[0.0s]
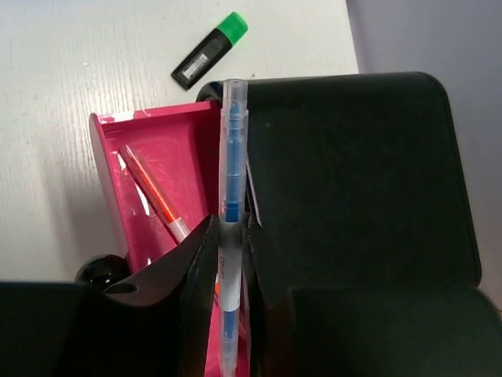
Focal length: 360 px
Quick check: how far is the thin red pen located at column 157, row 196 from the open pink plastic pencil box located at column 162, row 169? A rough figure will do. About 2 cm
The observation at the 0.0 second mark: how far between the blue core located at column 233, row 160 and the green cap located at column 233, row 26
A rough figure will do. About 31 cm
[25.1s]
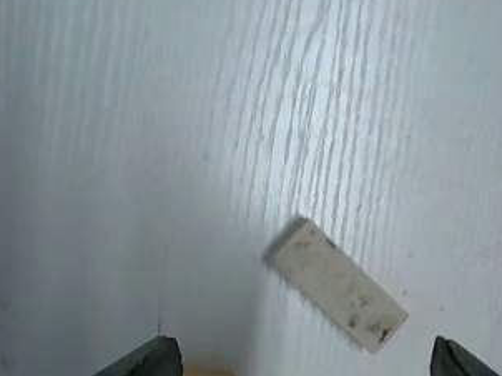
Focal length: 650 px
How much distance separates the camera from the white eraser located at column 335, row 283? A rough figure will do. About 23 cm
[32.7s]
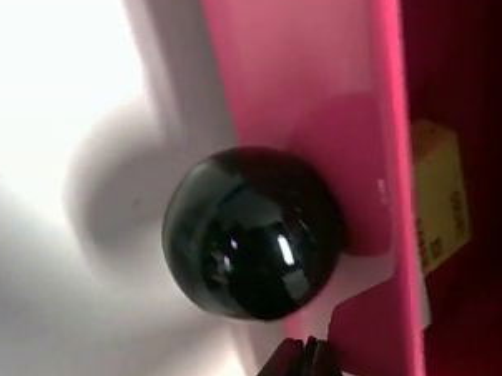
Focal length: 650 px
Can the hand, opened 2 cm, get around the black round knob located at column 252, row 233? No
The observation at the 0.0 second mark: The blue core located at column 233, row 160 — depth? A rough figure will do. About 13 cm
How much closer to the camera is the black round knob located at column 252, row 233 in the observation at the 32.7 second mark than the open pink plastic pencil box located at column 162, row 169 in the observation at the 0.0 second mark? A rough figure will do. 12 cm
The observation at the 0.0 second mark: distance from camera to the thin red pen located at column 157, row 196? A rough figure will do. About 21 cm
